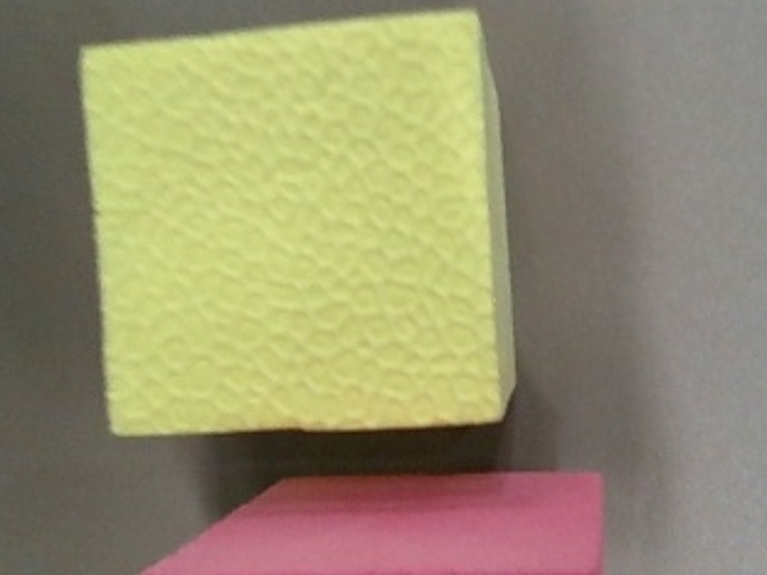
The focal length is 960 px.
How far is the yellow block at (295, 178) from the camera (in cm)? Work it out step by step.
Actual size ≈ 6.0 cm
Endpoints: (284, 28), (316, 431)
Apparent size = √((316 − 284)² + (431 − 28)²) = 404 px
Distance = focal length × actual size ÷ apparent size = 960 × 6.0 ÷ 404 = 14.3 cm
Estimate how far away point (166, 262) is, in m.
0.15
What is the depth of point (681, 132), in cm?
18.9
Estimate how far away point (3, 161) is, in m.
0.21
